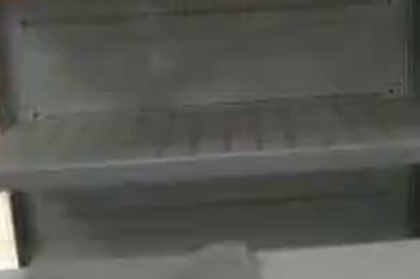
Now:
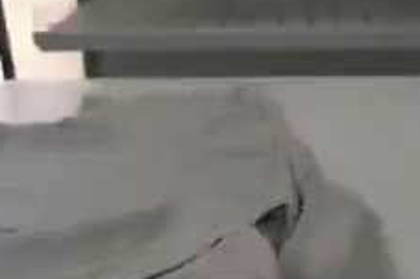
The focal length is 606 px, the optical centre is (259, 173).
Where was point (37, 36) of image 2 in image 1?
out of view
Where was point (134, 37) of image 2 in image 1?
[57, 175]
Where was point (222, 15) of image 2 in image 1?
[161, 140]
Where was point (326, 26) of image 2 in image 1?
[278, 148]
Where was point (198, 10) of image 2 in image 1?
[134, 134]
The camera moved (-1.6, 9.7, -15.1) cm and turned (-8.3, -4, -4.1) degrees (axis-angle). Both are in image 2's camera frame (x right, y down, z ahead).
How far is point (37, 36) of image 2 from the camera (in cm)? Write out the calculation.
Match in image 1: out of view, so can't triangulate
Depth by eye: about 117.2 cm
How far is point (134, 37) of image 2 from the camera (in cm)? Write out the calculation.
Match in image 1: (57, 175)
Lens distortion: small
Corrected for the turn = (57, 175) rotated by (8.3, 4, 4.1) degrees = (104, 75)
Disparity in y = 75 - 37 = 38 px
Pixels from centre = 75 - 173 = -98 px
Depth = (focal length * move down - pixels from centre * move ahead) / disparity = (606 * 9.7 - (-98) * (-15.1)) / 38 = (5878.2 - 1479.8) / 38 = 4398.4 / 38 = 115.7 cm
